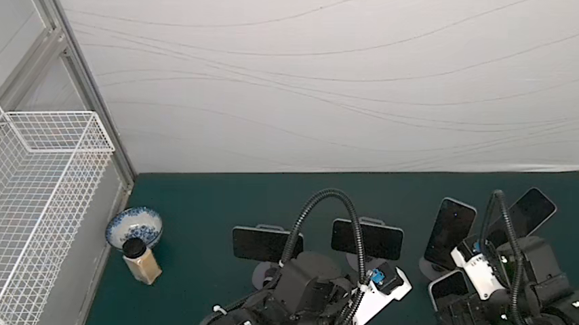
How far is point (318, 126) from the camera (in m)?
1.15
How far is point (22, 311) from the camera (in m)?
0.60
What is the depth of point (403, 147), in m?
1.22
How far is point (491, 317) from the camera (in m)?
0.72
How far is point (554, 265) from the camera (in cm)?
64.2
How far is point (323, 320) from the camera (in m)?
0.64
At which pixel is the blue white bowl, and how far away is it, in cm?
(143, 223), 111.0 cm
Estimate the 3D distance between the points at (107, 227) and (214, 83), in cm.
38.6
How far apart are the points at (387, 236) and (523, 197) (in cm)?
29.3
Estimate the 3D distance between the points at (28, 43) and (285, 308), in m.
0.72
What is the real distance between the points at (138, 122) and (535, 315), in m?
0.95
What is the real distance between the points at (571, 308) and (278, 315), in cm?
34.7
